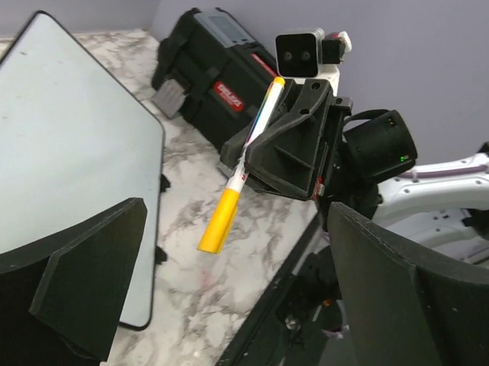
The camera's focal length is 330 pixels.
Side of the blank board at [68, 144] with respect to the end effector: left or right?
left
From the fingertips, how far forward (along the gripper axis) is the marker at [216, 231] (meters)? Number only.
0.015
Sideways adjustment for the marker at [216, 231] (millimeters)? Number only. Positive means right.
-11
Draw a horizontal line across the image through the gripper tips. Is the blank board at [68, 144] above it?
yes
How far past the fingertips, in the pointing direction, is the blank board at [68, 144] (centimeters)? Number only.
22.5
